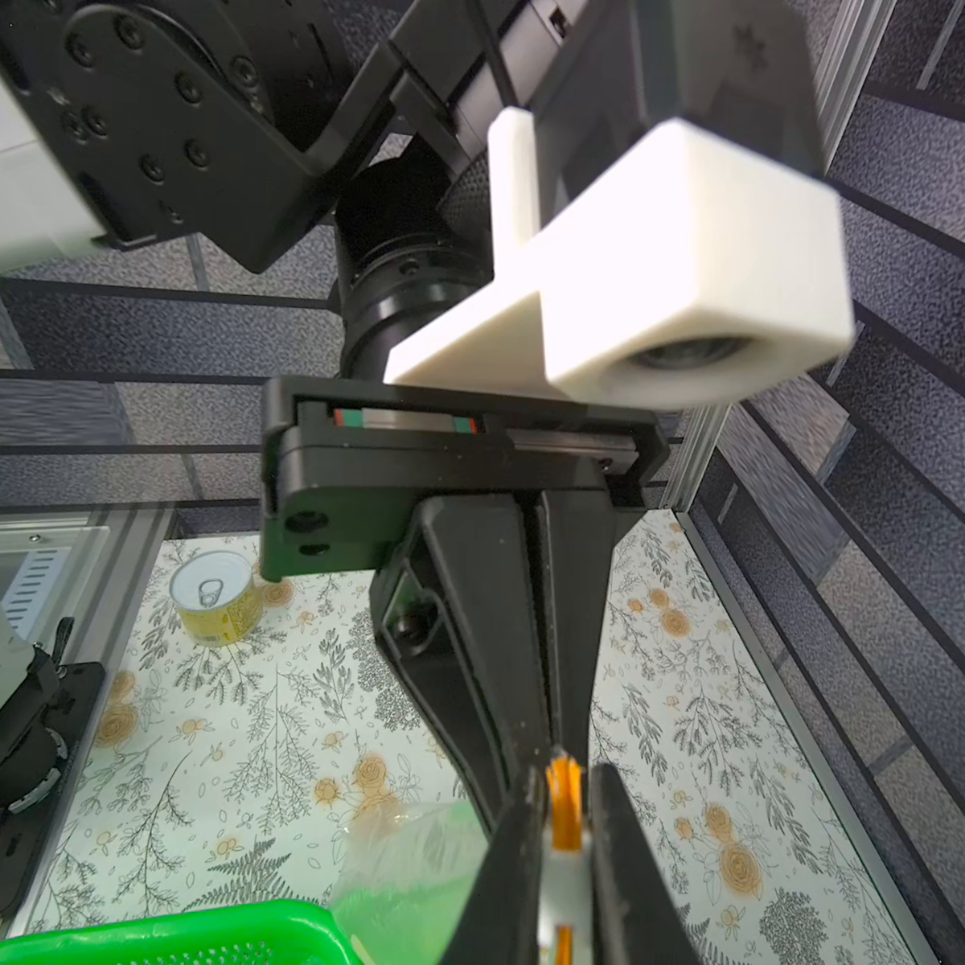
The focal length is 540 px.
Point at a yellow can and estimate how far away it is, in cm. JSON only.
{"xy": [215, 597], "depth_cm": 55.0}
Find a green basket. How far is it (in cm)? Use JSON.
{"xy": [274, 933], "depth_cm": 35.5}
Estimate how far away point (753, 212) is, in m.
0.065
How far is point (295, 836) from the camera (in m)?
0.469
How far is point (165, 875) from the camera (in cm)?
43.3
